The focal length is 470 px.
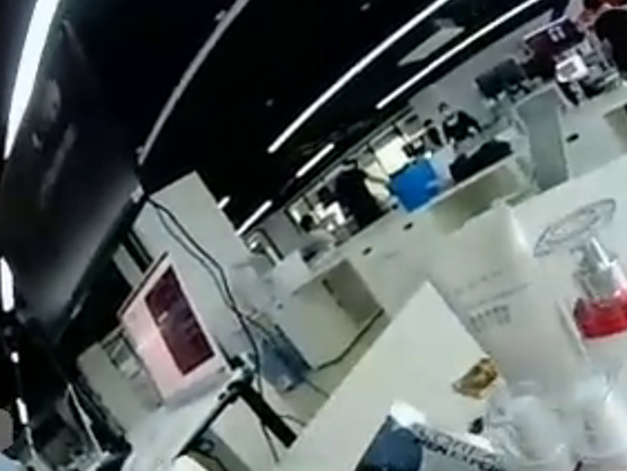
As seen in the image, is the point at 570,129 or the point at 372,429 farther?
the point at 570,129

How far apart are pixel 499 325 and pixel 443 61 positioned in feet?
19.085

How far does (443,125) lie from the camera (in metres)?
5.505

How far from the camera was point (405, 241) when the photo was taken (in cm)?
290.2

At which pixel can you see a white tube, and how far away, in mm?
(499, 301), 212 mm

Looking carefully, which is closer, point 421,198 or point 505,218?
point 505,218

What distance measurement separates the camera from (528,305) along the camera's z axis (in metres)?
0.203

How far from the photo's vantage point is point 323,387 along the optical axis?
3.483m

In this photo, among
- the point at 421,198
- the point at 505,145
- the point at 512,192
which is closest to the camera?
the point at 505,145

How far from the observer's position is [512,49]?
196.67 inches

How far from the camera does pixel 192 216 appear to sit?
16.533ft

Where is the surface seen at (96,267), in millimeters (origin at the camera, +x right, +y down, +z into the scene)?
(-396, 36, 789)

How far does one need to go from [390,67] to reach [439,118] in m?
0.889

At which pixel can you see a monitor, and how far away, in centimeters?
[165,323], 85.9 centimeters

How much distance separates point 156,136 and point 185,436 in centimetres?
396.8

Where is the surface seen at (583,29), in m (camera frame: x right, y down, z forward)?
(2.669, -2.421, 4.195)

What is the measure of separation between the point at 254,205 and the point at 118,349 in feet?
7.844

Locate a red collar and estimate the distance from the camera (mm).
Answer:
(616, 312), 164 mm

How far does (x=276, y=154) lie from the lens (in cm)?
586.4

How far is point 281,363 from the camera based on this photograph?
13.354ft
